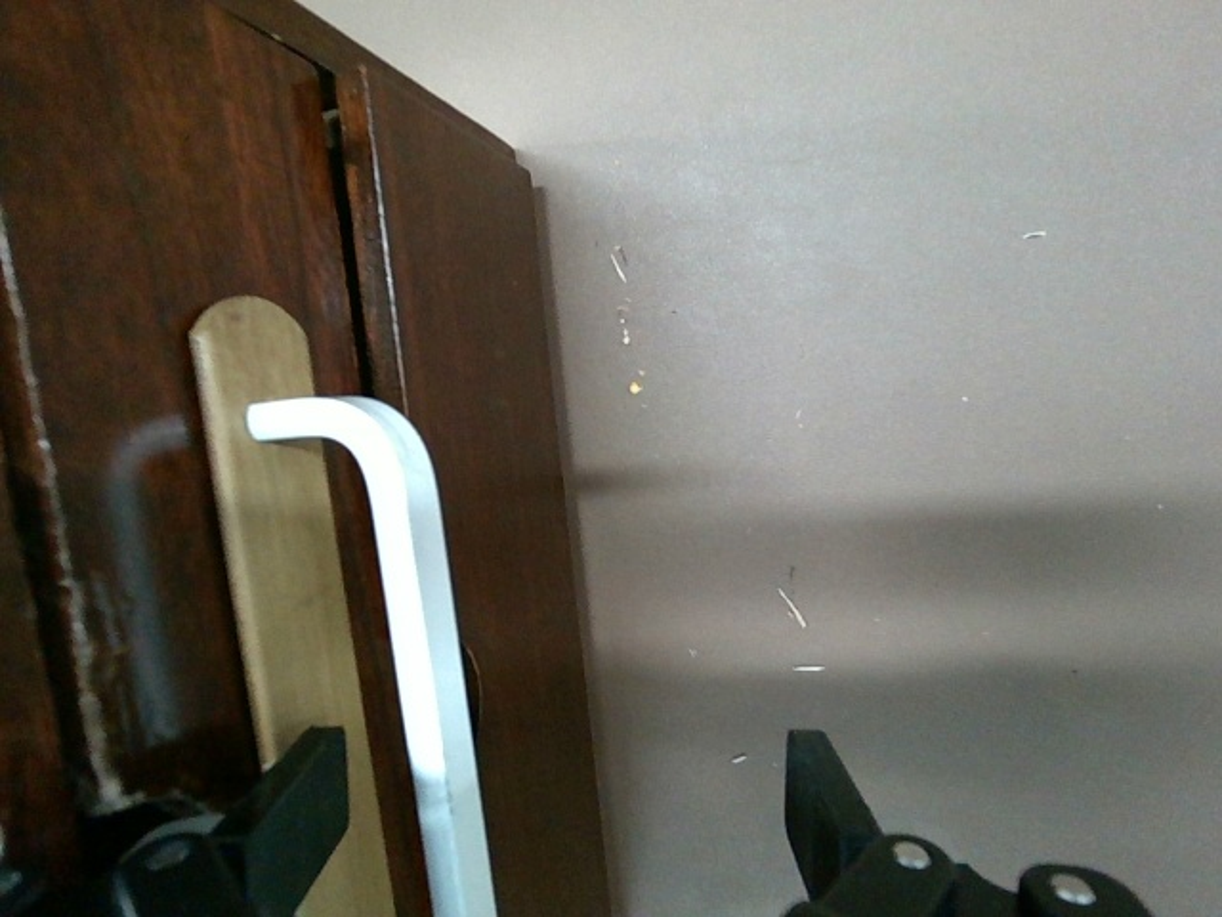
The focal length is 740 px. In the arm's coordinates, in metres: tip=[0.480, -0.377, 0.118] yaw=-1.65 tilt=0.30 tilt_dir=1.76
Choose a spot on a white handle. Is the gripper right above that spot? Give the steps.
White handle: at (379, 438)
Going straight down, the gripper lands at: (684, 575)
Error right in the picture ≈ -0.024 m
Error up in the picture ≈ 0.072 m
Picture right, in the arm's axes = (cos(yaw), sin(yaw)) = (cos(-1.65), sin(-1.65)) = (-0.079, -0.997)
Picture up, in the arm's axes = (-sin(yaw), cos(yaw)) = (0.997, -0.079)
Move = error right × picture right + error up × picture up = -0.024 × (-0.079, -0.997) + 0.072 × (0.997, -0.079) = (0.074, 0.018) m
New position = tip + move = (0.480, -0.377) + (0.074, 0.018) = (0.554, -0.359) m
Length of the move = √(0.074² + 0.018²) = 0.076 m
Lined up (within 0.02 m)? 0.076 ≥ 0.02, so no
